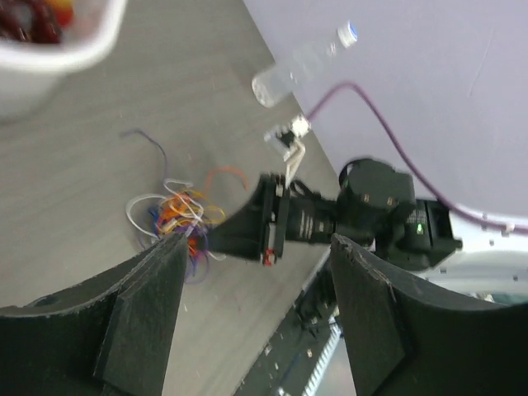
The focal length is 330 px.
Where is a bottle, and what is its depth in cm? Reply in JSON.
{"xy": [307, 62], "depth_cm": 56.7}
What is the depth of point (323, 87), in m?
0.76
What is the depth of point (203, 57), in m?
0.56
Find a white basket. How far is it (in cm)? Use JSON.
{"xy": [34, 69], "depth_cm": 22.0}
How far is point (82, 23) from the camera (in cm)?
36.4
